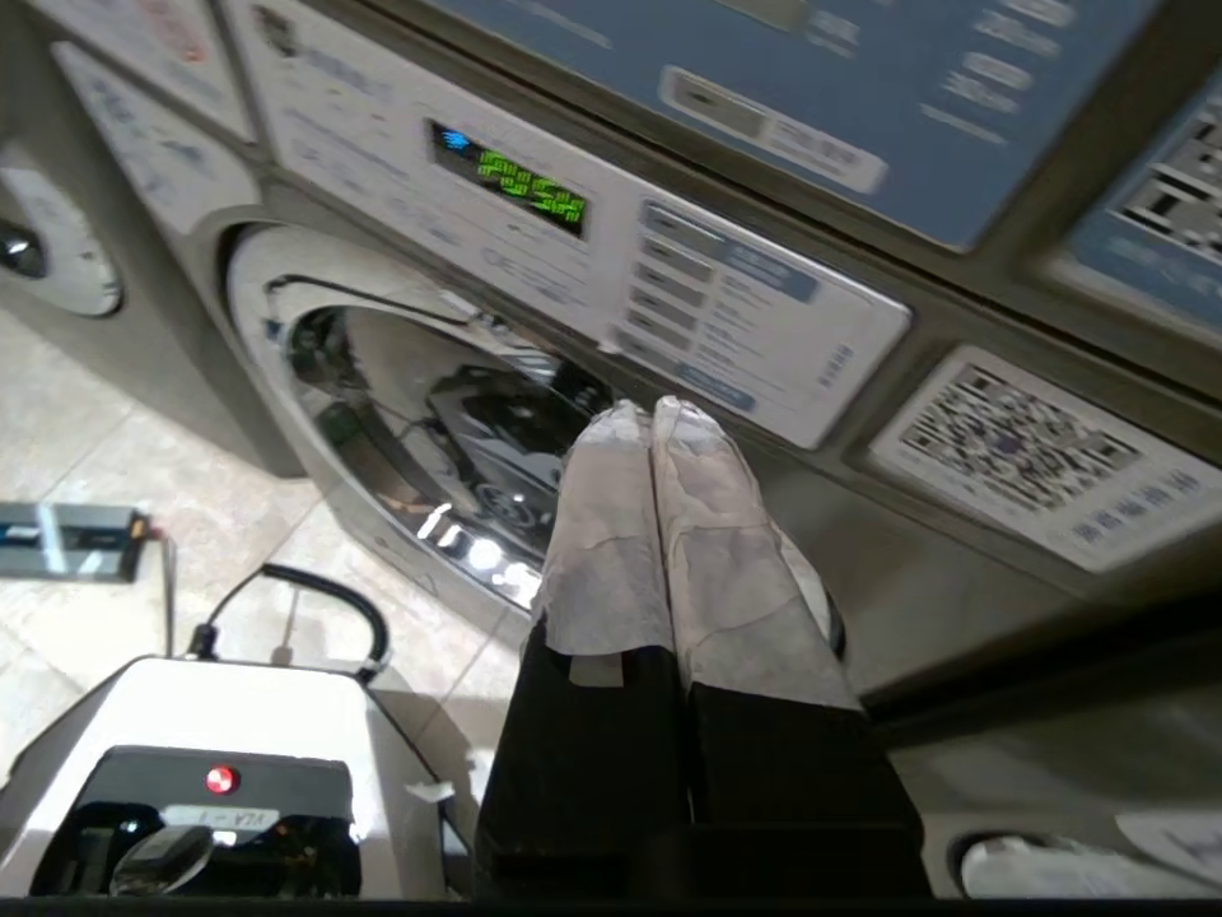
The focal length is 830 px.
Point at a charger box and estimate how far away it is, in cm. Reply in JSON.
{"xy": [35, 539], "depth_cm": 113.3}
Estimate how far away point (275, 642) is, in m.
1.149
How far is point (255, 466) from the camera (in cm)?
122.4
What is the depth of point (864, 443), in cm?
33.1
